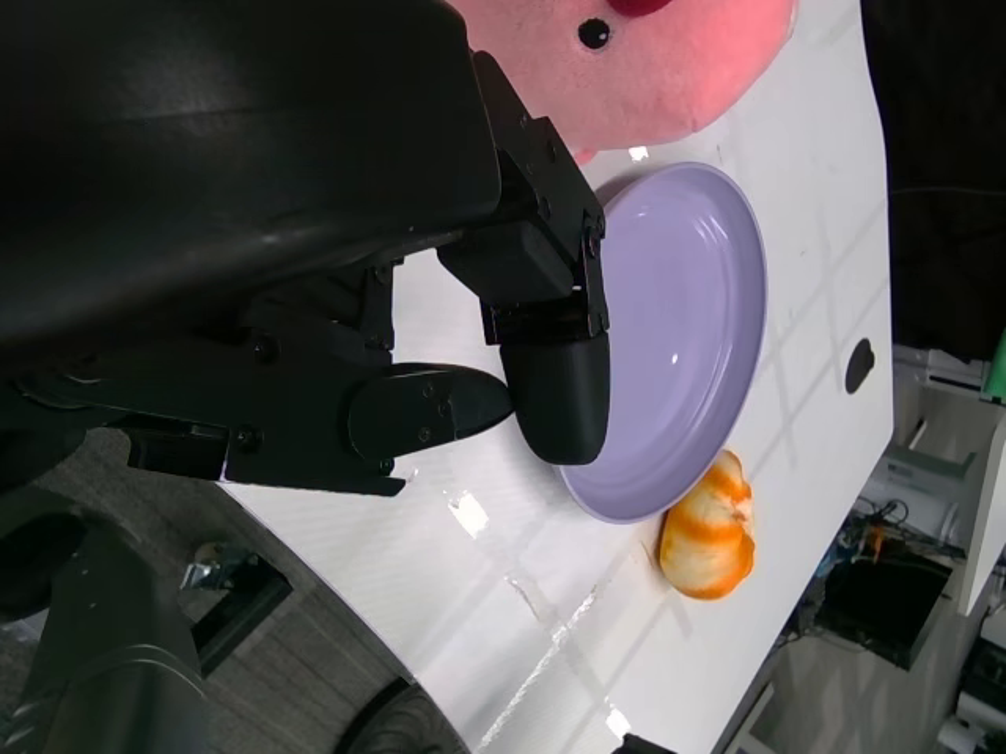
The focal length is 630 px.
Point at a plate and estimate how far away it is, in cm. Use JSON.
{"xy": [682, 250], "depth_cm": 36.4}
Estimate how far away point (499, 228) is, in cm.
11.7
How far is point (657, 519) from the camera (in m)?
0.437
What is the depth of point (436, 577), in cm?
30.5
